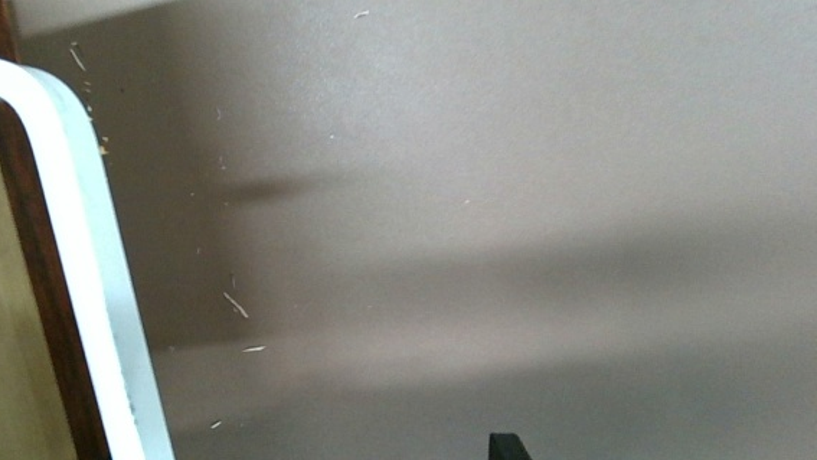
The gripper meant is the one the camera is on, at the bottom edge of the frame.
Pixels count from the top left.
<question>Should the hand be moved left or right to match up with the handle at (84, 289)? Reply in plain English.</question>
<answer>Horizontally, the handle at (84, 289) is offset from the gripper to the left.</answer>
